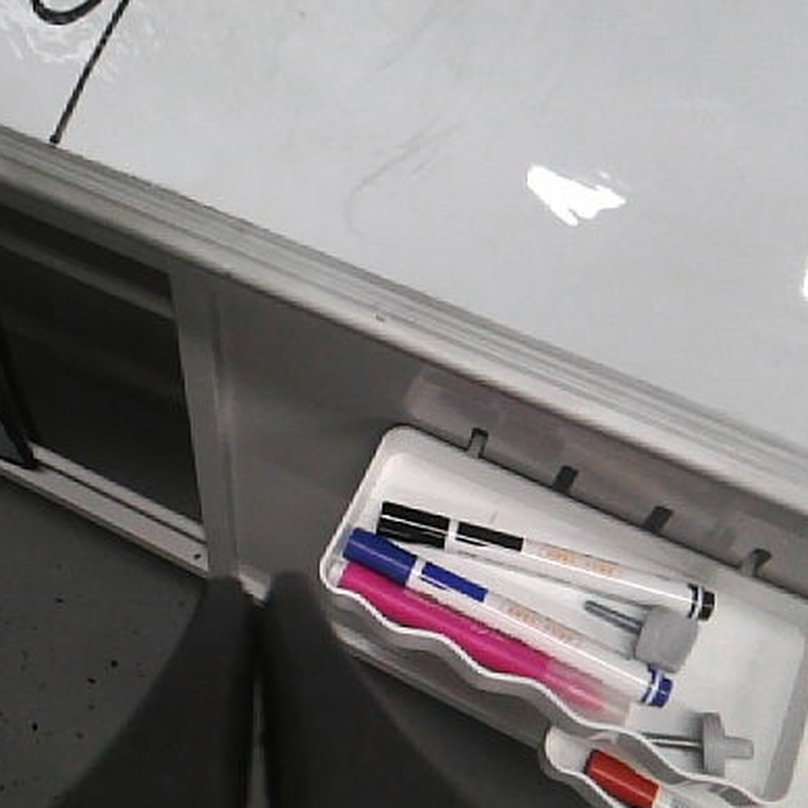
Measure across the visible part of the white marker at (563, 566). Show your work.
Actual size ≈ 14.0 cm
Opposite edges: (381, 517), (712, 606)
Size in pixels = √((712 - 381)² + (606 - 517)²) = 343 px
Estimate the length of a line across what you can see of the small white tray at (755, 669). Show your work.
Actual size ≈ 8.6 cm
Opposite edges: (539, 709), (622, 521)
Size in pixels = √((622 - 539)² + (709 - 521)²) = 206 px
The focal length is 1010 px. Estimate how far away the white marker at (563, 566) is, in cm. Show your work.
Distance = focal length · actual size / size in pixels = 1010 · 14.0 / 343 = 41.2 cm
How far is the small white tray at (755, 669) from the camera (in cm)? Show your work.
Distance = focal length · actual size / size in pixels = 1010 · 8.6 / 206 = 42.2 cm
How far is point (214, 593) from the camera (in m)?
0.108
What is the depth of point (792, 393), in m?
0.291
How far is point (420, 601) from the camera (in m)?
0.430
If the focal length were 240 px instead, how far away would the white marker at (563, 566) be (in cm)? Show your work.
Distance = focal length · actual size / size in pixels = 240 · 14.0 / 343 = 9.8 cm
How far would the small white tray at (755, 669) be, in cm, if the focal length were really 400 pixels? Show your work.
Distance = focal length · actual size / size in pixels = 400 · 8.6 / 206 = 16.7 cm
